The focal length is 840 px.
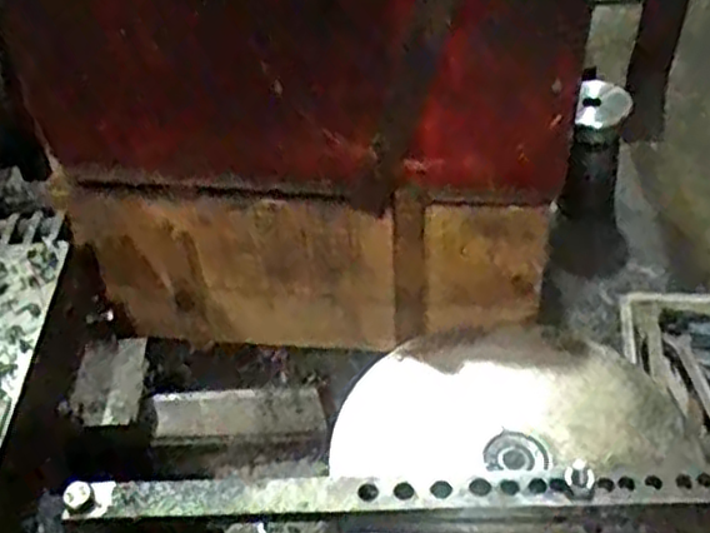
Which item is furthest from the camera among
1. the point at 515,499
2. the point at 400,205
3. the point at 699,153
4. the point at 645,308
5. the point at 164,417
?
the point at 699,153

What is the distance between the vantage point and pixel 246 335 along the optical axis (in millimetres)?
692

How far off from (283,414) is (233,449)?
37mm

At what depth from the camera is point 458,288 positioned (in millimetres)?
613

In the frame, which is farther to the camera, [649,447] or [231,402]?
[231,402]

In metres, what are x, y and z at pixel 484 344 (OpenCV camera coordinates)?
(0.076, 0.046, 0.498)

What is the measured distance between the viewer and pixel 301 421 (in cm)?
49.9

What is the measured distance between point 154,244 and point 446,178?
0.23 metres

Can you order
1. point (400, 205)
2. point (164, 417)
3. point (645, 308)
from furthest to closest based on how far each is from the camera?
point (645, 308), point (400, 205), point (164, 417)

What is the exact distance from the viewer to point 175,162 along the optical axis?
2.333ft

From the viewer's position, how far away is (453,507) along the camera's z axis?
41.0 cm

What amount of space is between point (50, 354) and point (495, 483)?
24.9 centimetres

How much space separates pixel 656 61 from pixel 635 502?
53.8 centimetres

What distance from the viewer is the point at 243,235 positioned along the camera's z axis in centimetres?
62.7

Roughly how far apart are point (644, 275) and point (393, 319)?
0.768ft

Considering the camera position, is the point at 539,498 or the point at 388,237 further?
the point at 388,237

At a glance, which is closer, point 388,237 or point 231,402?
point 231,402

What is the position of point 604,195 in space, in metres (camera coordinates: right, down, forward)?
(0.229, -0.065, 0.776)

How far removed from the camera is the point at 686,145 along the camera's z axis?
216.8cm

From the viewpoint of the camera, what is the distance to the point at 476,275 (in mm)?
609

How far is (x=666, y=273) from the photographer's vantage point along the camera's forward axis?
0.74 metres

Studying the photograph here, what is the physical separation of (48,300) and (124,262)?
167 millimetres

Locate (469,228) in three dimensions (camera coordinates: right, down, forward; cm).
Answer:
(7.9, -2.7, 58.5)
